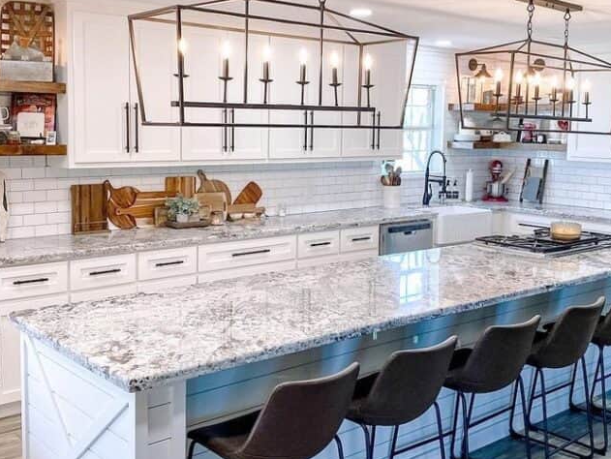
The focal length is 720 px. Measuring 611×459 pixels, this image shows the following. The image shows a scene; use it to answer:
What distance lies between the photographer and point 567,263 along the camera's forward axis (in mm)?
3816

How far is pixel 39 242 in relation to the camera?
172 inches

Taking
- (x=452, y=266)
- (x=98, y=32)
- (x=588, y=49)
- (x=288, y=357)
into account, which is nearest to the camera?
(x=288, y=357)

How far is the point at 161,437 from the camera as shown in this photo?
2.22m

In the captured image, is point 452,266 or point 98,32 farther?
point 98,32

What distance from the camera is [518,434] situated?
388cm

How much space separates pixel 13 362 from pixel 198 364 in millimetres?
2315

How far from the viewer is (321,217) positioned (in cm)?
561

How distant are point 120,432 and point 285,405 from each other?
50 centimetres

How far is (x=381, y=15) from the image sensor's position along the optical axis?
15.7 feet

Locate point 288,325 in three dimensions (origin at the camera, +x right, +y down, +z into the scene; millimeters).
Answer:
(-61, 342, 2580)

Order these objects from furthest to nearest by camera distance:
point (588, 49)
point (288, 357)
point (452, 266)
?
point (588, 49), point (452, 266), point (288, 357)

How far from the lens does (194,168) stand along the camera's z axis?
5262mm

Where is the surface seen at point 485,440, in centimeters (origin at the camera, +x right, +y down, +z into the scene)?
(94, 110, 378)

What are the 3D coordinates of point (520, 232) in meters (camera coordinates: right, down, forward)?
(1.95, 0.03, 6.47)

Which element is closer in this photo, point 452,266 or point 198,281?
point 452,266

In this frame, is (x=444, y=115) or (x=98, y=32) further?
(x=444, y=115)

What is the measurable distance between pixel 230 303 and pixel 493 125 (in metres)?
4.35

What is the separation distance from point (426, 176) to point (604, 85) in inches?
68.9

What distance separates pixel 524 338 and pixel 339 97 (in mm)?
2988

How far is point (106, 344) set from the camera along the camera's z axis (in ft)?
7.65

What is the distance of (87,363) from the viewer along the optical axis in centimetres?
219

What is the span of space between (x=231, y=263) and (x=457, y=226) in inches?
86.5
